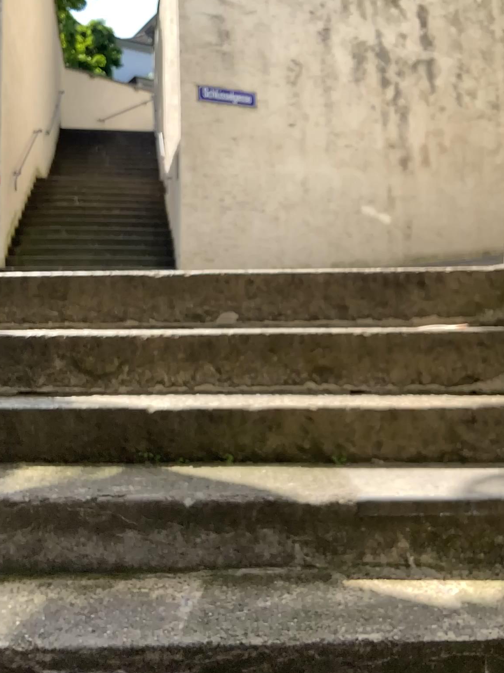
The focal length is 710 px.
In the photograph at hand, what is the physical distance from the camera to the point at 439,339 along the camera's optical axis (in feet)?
6.68

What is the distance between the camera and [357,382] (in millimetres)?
2050

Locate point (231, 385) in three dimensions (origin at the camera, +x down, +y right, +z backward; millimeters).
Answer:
(140, -58, -2041)

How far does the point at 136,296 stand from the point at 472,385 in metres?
1.08

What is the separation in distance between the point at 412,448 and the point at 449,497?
0.28m

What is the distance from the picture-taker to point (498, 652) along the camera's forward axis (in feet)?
4.01

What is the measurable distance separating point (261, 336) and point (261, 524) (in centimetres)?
69

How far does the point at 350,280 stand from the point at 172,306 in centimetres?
58

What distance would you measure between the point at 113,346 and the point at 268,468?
629mm

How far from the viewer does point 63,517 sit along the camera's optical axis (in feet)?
4.93

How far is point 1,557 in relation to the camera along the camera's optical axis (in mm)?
1510

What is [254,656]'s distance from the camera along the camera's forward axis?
1218 mm

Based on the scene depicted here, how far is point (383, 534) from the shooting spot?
1.51m

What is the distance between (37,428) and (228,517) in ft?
1.90

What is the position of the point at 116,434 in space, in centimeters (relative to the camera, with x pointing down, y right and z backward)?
(25, -34, -179)

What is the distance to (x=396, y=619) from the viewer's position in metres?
1.27

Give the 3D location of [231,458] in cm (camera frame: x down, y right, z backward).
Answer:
(30, -5, -180)

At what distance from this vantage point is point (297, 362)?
206 centimetres
